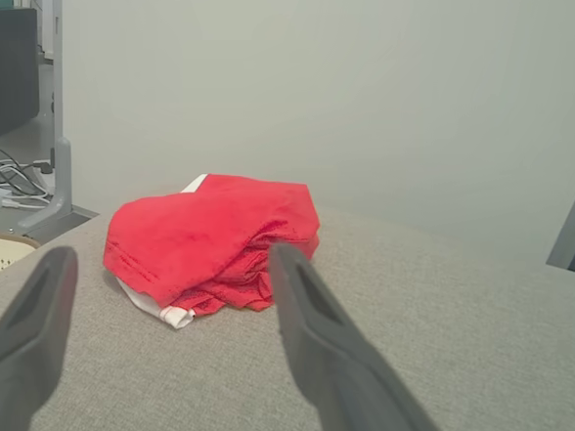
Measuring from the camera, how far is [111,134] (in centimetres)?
97.9

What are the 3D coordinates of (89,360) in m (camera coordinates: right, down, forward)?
(-0.118, 0.088, 0.272)

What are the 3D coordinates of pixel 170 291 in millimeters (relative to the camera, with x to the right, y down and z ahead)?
(-77, 51, 311)

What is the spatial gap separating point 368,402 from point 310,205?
1.089 ft

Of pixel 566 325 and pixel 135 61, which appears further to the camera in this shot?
pixel 135 61

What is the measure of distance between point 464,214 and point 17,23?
5.307ft

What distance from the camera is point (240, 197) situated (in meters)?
0.39

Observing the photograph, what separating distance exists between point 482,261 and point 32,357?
0.47 meters

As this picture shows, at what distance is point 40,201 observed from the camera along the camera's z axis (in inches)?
48.07

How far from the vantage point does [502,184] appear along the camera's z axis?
2.586 ft

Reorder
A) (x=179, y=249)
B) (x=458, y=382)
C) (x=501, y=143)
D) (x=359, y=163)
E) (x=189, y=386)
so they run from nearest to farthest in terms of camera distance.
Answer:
(x=189, y=386) → (x=458, y=382) → (x=179, y=249) → (x=501, y=143) → (x=359, y=163)

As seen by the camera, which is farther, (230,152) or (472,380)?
(230,152)

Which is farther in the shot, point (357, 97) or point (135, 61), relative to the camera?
point (135, 61)

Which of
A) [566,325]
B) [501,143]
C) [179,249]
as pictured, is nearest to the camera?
[179,249]

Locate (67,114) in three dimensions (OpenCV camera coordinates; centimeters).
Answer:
(-47.8, -22.4, 99.4)

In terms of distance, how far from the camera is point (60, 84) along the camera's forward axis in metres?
0.98

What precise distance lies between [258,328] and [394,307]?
11.0cm

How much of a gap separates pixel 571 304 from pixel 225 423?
317 millimetres

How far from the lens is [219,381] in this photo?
0.28m

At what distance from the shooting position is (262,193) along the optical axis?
396 mm

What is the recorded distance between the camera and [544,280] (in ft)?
1.57

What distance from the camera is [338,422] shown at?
73 mm

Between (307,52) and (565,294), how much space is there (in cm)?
52.0
